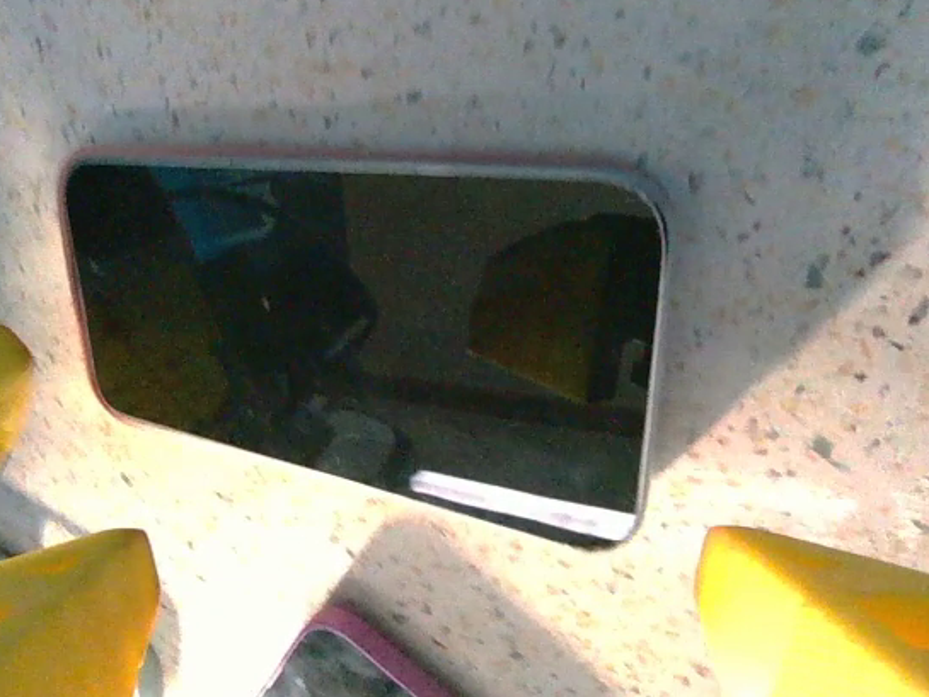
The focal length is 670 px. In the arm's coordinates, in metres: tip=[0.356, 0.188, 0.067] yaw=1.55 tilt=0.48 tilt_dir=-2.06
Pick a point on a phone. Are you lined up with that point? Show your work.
Phone: pixel (426, 329)
Going straight down, the gripper lands at: (529, 426)
Gap right in the picture ≈ -0.022 m
Gap up in the picture ≈ 0.019 m
Picture right, in the arm's axes = (cos(yaw), sin(yaw)) = (cos(1.55), sin(1.55)) = (0.021, 1.000)
Picture up, in the arm's axes = (-sin(yaw), cos(yaw)) = (-1.000, 0.021)
Move = gap right · picture right + gap up · picture up = -0.022 · (0.021, 1.000) + 0.019 · (-1.000, 0.021) = (-0.019, -0.022) m
Goal = tip + move = (0.356, 0.188) + (-0.019, -0.022) = (0.337, 0.166) m
Length of the move = √((-0.019)² + (-0.022)²) = 0.029 m
Lined up (within 0.02 m)? 0.029 ≥ 0.02, so no
